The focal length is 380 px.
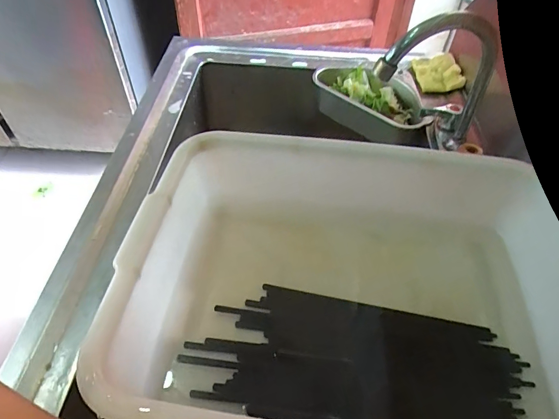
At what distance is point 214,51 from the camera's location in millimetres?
778

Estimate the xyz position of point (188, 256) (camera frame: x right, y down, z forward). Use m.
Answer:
(-0.098, 0.050, 0.414)

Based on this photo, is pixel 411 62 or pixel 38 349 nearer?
pixel 38 349

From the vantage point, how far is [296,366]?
0.357 m

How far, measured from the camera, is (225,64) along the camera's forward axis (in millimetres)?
753

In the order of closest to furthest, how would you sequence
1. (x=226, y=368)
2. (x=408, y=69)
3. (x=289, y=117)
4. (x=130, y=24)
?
(x=226, y=368) → (x=408, y=69) → (x=289, y=117) → (x=130, y=24)

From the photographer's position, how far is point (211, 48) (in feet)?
2.506

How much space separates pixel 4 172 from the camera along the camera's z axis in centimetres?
169.5

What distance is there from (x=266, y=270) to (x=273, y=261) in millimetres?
13

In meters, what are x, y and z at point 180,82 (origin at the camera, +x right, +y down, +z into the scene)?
(-0.177, -0.229, 0.692)

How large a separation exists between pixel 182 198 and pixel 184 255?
0.199 ft

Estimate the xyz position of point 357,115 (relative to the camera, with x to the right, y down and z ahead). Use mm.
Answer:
(161, -195, 799)

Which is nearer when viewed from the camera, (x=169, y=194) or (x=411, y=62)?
(x=169, y=194)

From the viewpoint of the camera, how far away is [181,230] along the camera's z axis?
406mm

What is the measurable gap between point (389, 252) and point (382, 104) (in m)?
0.333

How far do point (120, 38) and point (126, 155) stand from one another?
0.756m

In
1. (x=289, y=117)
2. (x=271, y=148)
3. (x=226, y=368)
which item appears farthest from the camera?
(x=289, y=117)

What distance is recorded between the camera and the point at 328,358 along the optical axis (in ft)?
1.184

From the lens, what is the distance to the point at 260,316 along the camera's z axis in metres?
0.394

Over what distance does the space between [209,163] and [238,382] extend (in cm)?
22.8

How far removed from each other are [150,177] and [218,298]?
0.239 m

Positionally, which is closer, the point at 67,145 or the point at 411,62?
the point at 411,62

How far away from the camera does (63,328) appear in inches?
15.61
